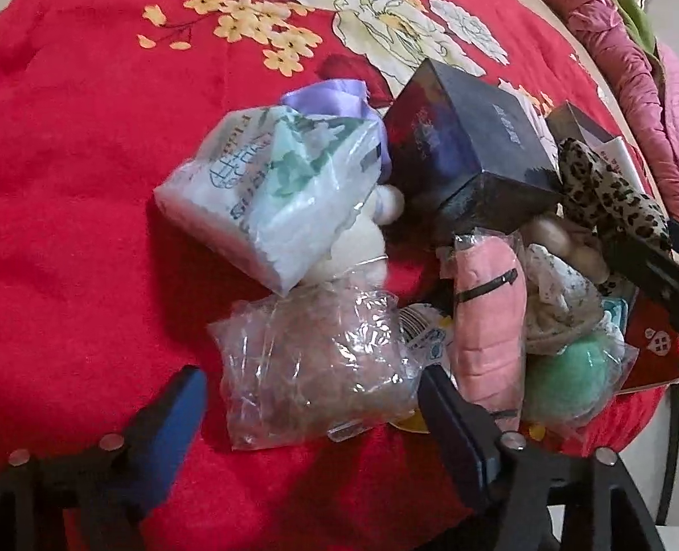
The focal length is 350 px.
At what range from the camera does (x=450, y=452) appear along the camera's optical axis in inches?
3.30

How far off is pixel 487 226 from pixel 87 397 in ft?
0.620

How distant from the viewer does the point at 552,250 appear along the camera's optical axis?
5.84 inches

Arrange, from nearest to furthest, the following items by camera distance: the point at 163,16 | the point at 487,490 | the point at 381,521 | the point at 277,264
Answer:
the point at 487,490, the point at 277,264, the point at 381,521, the point at 163,16

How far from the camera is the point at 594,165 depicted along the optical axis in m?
0.134

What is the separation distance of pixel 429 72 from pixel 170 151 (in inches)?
5.03

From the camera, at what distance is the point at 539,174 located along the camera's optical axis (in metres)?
0.148

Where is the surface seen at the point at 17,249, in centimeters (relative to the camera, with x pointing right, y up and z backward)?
(-12.5, 1.1, -9.3)

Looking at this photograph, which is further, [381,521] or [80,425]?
[381,521]

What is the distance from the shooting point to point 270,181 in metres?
0.091

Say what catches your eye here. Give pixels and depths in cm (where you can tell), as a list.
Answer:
- white plush toy [352, 245]: 12.9 cm
- green ball [569, 375]: 14.3 cm
- red flowered blanket [33, 222]: 9.8 cm
- dark box [472, 148]: 12.9 cm
- clear crinkly bag [313, 370]
- tissue pack [261, 205]: 8.9 cm

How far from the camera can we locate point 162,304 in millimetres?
117

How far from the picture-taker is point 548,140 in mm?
286

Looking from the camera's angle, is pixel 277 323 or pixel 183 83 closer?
pixel 277 323

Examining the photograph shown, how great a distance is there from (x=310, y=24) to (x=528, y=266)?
208 mm

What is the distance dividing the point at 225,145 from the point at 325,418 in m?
0.101

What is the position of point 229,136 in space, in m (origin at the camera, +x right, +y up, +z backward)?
(-0.039, 0.050, -0.115)

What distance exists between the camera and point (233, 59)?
0.531ft
